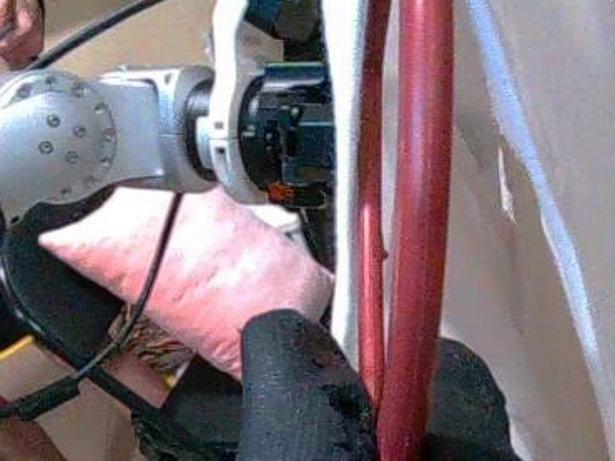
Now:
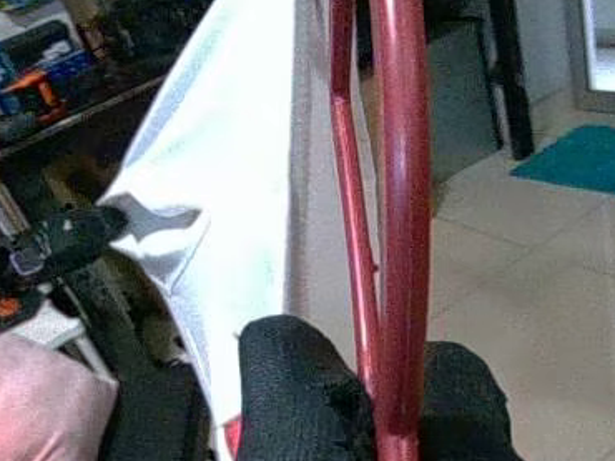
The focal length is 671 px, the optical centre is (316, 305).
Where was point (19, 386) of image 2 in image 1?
[254, 262]
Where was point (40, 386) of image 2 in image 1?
[272, 266]
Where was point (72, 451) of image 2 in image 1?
hidden
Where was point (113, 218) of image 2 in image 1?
moved
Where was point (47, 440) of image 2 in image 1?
hidden
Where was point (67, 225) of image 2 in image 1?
moved
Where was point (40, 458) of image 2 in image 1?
hidden
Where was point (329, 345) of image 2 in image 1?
on the gripper
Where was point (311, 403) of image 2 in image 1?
on the gripper
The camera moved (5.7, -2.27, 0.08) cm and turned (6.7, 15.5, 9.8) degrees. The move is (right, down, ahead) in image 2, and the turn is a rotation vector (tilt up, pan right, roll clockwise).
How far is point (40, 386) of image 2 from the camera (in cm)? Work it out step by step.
Match in image 1: (272, 266)
Lens distortion: small
Corrected for the turn = (272, 266) rotated by (-6.7, -15.5, -9.8) degrees = (83, 369)
Disparity in x = 83 − 40 = 43 px
Pixels from centre = 83 − 316 = -233 px
Depth = (focal length × move right − pixels from centre × move ahead) / disparity = (671 × 5.7 − (-233) × 0.08) / 43 = (3824.7 − (-18.64)) / 43 = 3843.34 / 43 = 89.4 cm
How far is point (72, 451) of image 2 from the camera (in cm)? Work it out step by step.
Match in image 1: hidden, so can't triangulate
Depth by eye ≈ 89.0 cm
